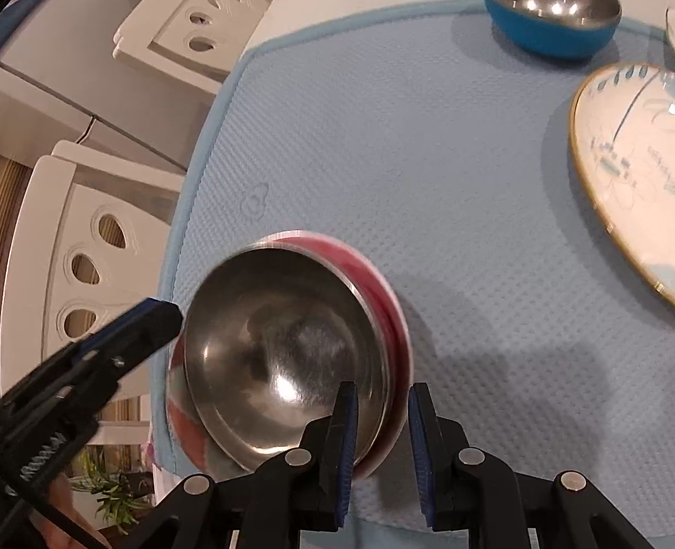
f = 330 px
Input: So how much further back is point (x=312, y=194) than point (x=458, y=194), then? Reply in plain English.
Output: The depth of point (x=312, y=194) minus the depth of point (x=458, y=194) comes out to 41 millimetres.
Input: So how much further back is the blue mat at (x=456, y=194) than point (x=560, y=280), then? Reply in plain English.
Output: The depth of the blue mat at (x=456, y=194) minus the depth of point (x=560, y=280) comes out to 34 millimetres.
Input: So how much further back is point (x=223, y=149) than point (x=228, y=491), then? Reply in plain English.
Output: The depth of point (x=223, y=149) minus the depth of point (x=228, y=491) comes out to 204 millimetres.
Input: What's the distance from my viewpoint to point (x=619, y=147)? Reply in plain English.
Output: In this image, the depth of point (x=619, y=147) is roughly 131 millimetres.
